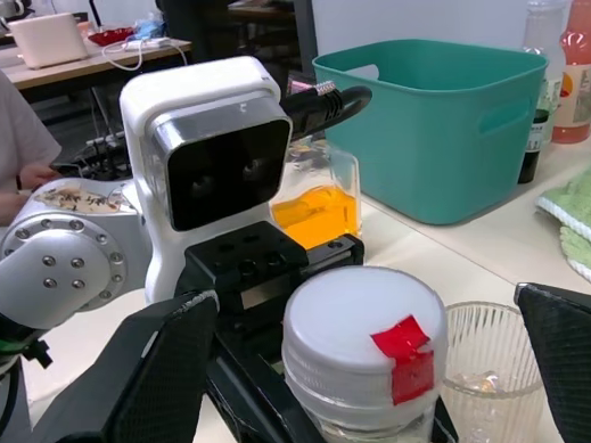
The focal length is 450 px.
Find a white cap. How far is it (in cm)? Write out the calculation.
Pixel: (338, 372)
Endpoints: (283, 341), (444, 354)
Span in the image = √((444 − 283)² + (354 − 341)²) = 162 px
Actual span ≈ 3.4 cm
Distance = focal length × actual span ÷ span in the image = 450 × 3.4 ÷ 162 = 9.4 cm
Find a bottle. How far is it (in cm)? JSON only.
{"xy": [583, 39], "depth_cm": 54.5}
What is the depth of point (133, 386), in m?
0.062
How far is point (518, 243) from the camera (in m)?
0.459
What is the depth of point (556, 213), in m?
0.442
